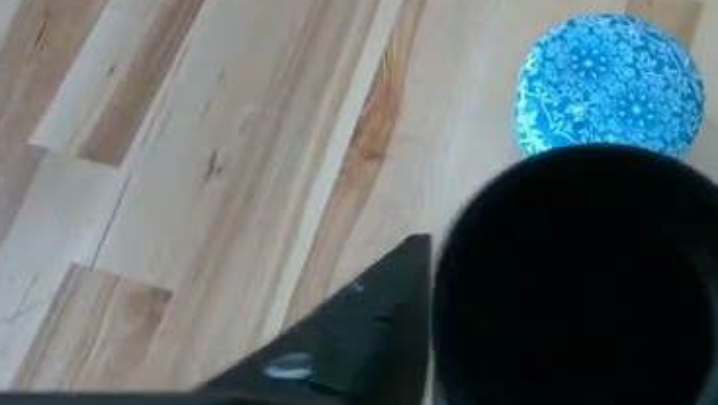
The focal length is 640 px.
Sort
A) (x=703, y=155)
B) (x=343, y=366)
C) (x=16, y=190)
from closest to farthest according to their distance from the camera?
1. (x=343, y=366)
2. (x=703, y=155)
3. (x=16, y=190)

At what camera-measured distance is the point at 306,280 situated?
9.52 inches

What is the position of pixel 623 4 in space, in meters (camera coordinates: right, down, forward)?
(0.113, -0.085, 0.254)

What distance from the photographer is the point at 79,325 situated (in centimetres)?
25.2

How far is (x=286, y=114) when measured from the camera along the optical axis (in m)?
0.265

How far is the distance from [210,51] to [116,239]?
0.282 ft

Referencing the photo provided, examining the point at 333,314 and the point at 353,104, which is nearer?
the point at 333,314

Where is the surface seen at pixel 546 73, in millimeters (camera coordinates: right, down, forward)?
(64, -44, 207)

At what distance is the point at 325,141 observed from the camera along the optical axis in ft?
0.847

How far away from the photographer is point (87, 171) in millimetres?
272

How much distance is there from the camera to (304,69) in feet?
0.888

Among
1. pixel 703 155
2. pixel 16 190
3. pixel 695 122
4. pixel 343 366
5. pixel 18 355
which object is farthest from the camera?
pixel 16 190

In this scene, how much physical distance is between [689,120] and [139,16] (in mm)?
234

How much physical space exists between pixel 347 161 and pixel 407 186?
27mm

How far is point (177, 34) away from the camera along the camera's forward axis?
28.7 cm

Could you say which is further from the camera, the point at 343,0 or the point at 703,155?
the point at 343,0

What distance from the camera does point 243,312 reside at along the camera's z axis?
24.2cm

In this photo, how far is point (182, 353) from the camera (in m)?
0.242

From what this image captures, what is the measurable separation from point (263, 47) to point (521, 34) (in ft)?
0.362

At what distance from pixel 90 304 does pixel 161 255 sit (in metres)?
0.030

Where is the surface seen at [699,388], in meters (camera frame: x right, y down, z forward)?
(0.039, 0.021, 0.068)

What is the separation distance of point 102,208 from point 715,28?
0.853 ft
